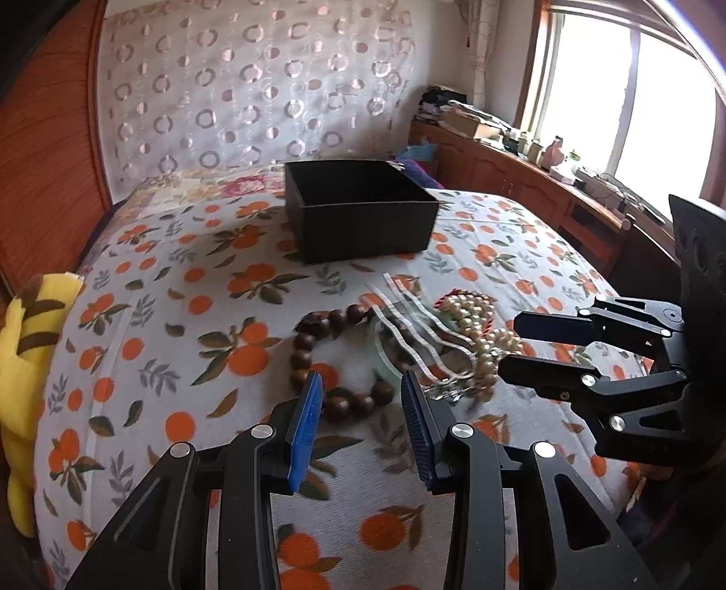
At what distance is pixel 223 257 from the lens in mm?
238

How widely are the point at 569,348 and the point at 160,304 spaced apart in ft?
1.192

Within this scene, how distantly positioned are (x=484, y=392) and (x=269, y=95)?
2.129m

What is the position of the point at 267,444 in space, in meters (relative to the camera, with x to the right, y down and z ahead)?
(-0.027, 0.039, 0.070)

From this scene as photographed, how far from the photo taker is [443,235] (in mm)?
311

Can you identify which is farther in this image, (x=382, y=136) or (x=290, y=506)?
(x=382, y=136)

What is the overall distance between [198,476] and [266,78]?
7.078 ft

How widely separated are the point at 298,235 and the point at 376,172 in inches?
5.73

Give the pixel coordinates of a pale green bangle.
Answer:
(382,358)

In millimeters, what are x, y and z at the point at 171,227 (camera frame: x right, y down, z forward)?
(-233, -100, 271)

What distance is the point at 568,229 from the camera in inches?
41.07

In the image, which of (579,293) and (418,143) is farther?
(418,143)

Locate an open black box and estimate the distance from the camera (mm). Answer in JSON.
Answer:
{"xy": [359, 209], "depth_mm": 216}

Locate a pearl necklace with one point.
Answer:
(481, 341)

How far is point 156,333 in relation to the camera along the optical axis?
168 millimetres

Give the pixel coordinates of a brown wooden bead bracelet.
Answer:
[302, 350]

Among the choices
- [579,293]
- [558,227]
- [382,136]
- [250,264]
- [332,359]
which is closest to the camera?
[332,359]

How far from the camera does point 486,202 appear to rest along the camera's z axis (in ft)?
1.389

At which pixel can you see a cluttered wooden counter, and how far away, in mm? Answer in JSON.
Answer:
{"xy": [522, 154], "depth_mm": 1418}

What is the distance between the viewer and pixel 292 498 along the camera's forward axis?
4.45 inches

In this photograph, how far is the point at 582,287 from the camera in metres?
0.289

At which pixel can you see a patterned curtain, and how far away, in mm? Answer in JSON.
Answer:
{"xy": [254, 86], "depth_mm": 1352}

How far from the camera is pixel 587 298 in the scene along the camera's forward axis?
0.271 metres
